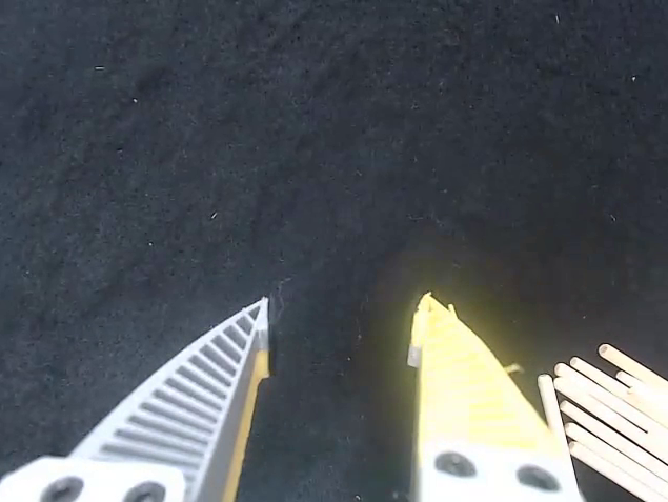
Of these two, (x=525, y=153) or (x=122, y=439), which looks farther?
(x=525, y=153)

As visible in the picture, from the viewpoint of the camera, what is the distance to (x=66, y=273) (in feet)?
0.601

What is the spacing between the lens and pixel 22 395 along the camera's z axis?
18.0 centimetres

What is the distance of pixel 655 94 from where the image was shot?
0.209 m

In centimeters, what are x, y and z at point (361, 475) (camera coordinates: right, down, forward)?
(1.1, 8.7, 18.9)

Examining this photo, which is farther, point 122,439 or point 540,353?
point 540,353

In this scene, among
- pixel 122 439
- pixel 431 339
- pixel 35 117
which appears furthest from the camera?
pixel 35 117

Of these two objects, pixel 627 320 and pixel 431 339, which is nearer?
pixel 431 339

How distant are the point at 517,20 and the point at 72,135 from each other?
0.189 metres

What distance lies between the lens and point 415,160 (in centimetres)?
19.7

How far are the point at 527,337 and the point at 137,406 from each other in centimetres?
15.7

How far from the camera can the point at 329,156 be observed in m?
0.194

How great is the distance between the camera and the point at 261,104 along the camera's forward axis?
193 mm

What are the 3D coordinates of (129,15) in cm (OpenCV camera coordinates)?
(-8.2, -9.5, 19.0)

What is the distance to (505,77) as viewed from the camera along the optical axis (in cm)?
20.2

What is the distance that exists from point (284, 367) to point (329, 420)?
1.07 inches

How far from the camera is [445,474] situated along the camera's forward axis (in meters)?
0.075

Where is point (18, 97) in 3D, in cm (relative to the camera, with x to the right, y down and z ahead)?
(-12.4, -6.0, 18.4)

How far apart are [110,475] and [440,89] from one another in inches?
7.11

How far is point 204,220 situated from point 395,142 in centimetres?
8.3

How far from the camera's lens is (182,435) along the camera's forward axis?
8.4cm

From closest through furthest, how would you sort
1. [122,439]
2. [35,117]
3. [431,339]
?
1. [122,439]
2. [431,339]
3. [35,117]

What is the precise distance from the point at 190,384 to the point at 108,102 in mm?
139
